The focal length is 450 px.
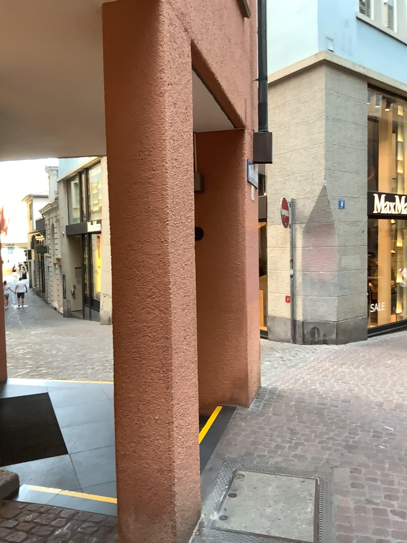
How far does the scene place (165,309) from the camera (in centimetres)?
215

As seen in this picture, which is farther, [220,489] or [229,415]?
[229,415]

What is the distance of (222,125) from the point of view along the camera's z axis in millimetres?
4105

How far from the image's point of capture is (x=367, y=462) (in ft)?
10.8

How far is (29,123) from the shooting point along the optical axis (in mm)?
3971

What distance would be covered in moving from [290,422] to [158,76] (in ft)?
10.4

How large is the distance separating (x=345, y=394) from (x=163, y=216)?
3719 mm

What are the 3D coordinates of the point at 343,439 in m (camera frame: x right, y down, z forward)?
(1.15, 1.42, 3.70)

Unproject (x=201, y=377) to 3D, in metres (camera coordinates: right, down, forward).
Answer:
(-0.01, 1.15, 4.65)

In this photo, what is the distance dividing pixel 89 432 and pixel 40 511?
1.51 meters

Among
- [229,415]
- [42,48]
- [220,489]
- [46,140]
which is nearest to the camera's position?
[42,48]

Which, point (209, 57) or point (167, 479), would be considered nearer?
point (167, 479)

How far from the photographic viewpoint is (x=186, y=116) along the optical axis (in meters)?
2.26

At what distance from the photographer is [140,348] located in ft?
6.85

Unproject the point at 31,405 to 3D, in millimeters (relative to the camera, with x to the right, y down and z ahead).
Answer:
(-1777, 1451, 4707)

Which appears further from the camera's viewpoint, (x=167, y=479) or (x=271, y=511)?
(x=271, y=511)

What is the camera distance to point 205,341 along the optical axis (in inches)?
181

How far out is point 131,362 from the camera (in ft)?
6.88

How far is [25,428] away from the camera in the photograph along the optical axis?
4.21 metres

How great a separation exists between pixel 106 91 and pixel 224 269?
103 inches

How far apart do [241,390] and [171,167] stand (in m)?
2.95

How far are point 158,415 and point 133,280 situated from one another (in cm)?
65

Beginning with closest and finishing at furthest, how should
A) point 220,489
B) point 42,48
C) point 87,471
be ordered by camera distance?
1. point 42,48
2. point 220,489
3. point 87,471
